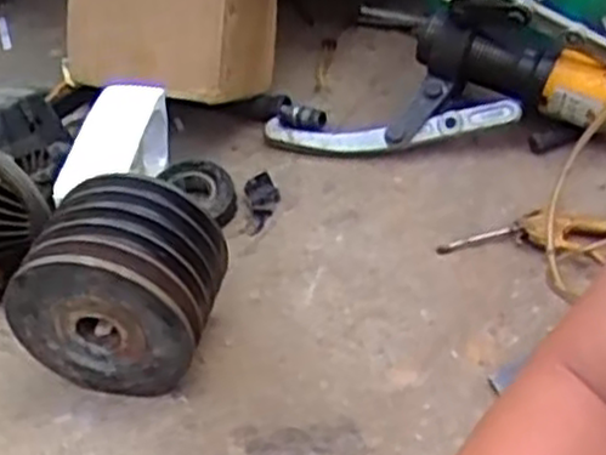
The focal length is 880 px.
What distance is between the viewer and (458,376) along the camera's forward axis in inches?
37.37

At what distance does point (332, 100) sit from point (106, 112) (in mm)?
293

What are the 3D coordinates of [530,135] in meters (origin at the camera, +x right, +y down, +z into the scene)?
(0.267, -0.109, 1.037)

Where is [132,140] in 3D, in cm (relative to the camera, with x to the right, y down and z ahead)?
(-21.6, -11.1, 111.0)

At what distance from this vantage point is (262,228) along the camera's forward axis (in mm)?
1113

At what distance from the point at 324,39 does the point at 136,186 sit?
0.383 m

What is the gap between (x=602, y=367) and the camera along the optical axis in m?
0.348

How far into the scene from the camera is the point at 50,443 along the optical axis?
96.8 centimetres

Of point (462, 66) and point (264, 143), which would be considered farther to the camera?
point (264, 143)

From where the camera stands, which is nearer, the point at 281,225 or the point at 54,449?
the point at 54,449

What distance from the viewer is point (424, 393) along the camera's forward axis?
947mm

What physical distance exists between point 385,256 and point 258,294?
16.0cm

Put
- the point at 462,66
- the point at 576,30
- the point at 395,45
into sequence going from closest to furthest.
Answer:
the point at 576,30
the point at 462,66
the point at 395,45

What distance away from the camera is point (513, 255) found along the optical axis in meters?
1.002

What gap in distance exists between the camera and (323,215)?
43.31 inches

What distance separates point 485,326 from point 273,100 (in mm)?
409

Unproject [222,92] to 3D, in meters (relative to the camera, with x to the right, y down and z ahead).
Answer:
(-0.100, -0.168, 1.091)

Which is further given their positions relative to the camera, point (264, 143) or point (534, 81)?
point (264, 143)

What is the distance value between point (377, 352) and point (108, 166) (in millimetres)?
420

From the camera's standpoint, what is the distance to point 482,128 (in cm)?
104.6

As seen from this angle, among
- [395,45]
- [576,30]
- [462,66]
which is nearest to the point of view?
[576,30]

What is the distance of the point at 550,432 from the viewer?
0.340m

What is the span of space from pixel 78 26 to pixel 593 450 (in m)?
0.887
